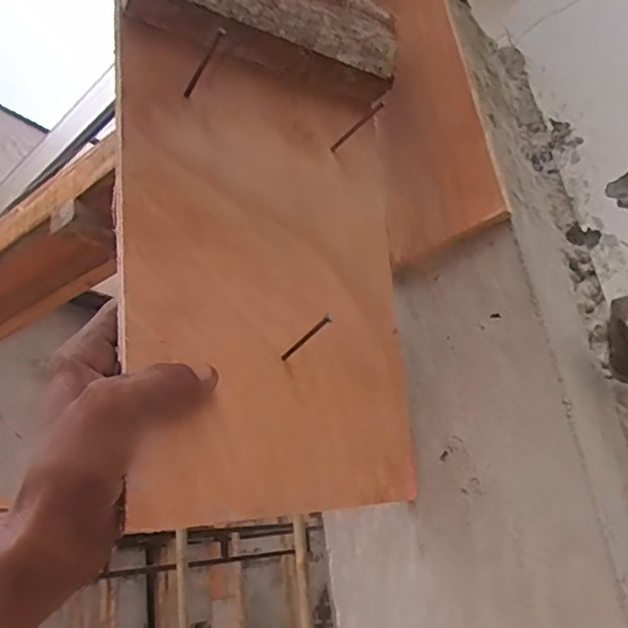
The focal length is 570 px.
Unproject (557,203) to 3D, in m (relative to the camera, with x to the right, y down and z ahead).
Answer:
(0.193, -0.087, 0.476)

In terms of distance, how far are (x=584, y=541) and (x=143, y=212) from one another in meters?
0.280

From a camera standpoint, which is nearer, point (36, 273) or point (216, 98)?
point (216, 98)

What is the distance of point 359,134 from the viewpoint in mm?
410

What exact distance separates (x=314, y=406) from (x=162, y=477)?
10.0cm

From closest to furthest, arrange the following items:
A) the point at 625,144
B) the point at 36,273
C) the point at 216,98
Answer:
the point at 216,98 → the point at 625,144 → the point at 36,273

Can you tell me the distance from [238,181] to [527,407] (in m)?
0.208

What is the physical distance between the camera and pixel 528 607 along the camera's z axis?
30.0 centimetres

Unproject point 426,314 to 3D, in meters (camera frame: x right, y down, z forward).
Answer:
(0.073, 0.001, 0.384)

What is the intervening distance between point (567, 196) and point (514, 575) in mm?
301

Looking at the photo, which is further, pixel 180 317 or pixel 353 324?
pixel 353 324

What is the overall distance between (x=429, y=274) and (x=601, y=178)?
182 mm

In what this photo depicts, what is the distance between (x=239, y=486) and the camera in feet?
0.959

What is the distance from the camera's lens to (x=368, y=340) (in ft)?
1.182

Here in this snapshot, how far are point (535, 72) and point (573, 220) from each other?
0.146 metres

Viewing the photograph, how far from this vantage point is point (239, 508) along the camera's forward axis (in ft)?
0.958

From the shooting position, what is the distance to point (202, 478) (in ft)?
0.921

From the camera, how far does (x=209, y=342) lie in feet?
0.968

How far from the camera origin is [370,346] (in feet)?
1.182

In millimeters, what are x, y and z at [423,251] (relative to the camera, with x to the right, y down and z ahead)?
(71, -40, 381)

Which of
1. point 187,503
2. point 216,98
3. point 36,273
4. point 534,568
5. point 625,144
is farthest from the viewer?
point 36,273

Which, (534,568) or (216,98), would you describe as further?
(216,98)

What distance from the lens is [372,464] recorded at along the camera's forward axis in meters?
0.339
